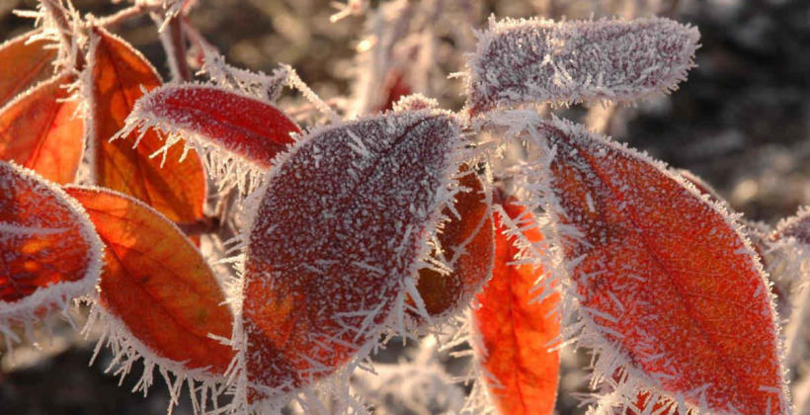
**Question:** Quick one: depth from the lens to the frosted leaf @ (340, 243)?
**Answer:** 17.1 cm from the camera.

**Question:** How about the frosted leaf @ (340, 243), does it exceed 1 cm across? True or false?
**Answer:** True.

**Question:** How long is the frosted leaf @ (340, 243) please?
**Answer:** About 4.6 cm, I think.

